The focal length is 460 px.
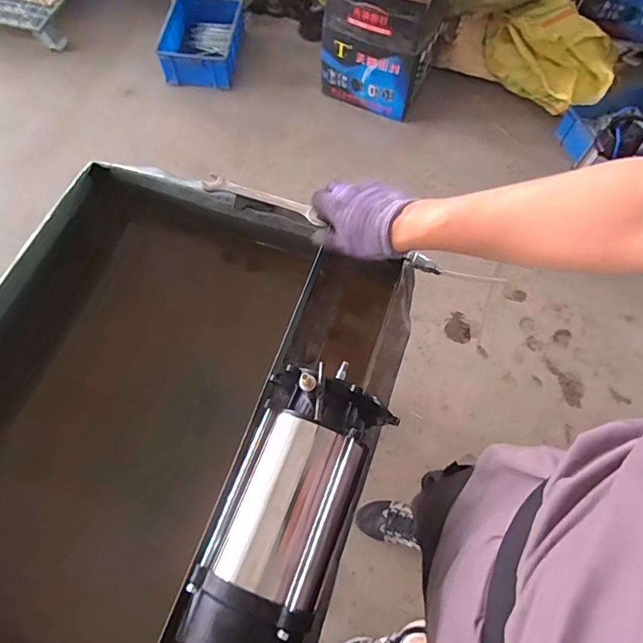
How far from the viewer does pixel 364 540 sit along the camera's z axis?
1283mm

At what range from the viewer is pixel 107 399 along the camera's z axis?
2.539ft

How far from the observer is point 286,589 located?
423 mm

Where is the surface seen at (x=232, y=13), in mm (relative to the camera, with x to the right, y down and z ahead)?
(-412, -1429, 2129)

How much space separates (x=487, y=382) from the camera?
4.897 ft

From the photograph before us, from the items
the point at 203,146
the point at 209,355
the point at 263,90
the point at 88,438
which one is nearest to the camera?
the point at 88,438

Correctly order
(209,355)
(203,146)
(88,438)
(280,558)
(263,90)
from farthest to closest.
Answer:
(263,90) → (203,146) → (209,355) → (88,438) → (280,558)

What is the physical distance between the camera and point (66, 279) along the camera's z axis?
0.778 m

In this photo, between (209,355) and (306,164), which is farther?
(306,164)

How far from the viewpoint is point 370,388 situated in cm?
62.2

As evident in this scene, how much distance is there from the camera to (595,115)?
6.040ft

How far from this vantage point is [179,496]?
2.523ft

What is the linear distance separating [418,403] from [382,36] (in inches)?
51.22

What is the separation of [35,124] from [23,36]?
655 mm

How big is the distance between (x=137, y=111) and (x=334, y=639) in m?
1.994

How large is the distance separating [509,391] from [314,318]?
1.054 meters

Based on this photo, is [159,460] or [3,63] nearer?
[159,460]

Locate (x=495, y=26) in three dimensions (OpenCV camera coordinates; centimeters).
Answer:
(72.2, -122.4, 190.5)

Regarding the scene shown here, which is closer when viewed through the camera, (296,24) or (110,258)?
(110,258)

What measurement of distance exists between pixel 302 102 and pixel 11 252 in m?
1.304

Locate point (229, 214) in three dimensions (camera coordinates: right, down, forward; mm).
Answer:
(-153, -178, 766)

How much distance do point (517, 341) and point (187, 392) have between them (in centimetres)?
115.8

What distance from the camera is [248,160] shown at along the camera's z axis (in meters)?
1.839
